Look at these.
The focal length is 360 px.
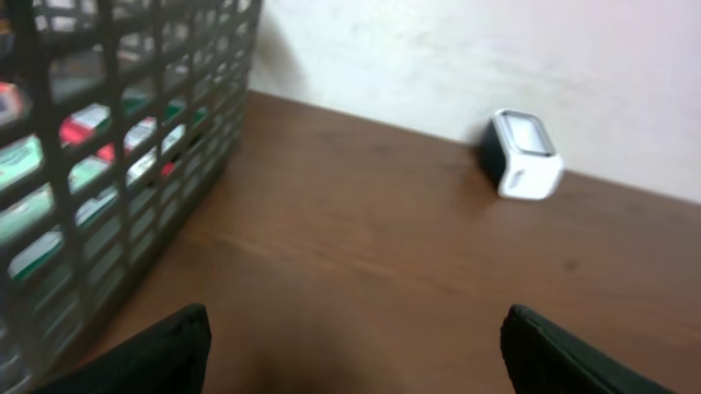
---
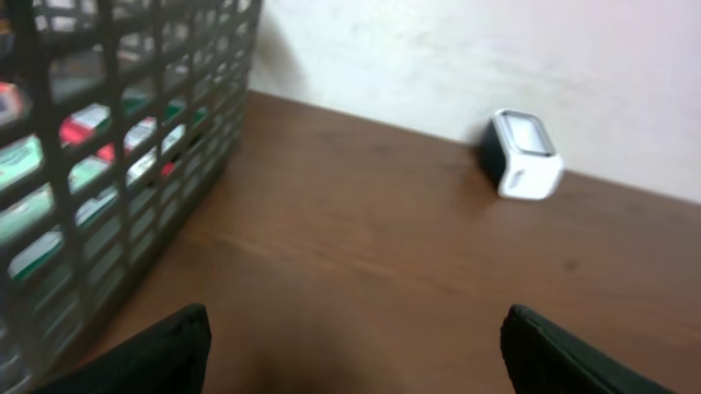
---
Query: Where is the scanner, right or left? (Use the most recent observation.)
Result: Right
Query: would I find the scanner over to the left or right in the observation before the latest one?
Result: Right
